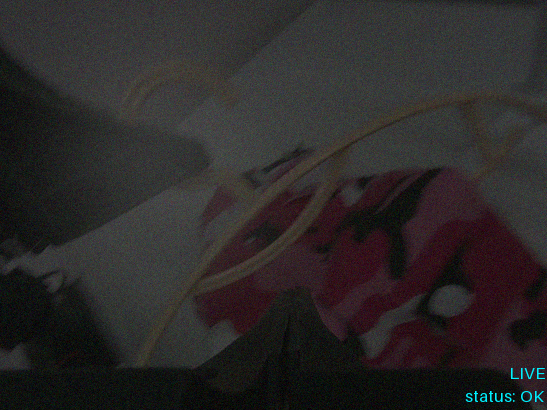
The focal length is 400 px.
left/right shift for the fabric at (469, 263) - Right by 13 centimeters
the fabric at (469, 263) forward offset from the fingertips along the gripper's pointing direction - 11 centimeters
